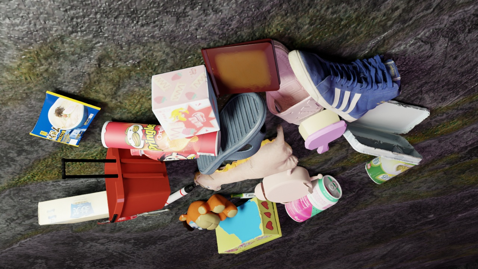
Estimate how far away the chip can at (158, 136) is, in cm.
64.7
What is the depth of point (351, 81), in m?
0.539
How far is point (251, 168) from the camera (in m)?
0.781
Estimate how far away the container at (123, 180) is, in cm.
71.0
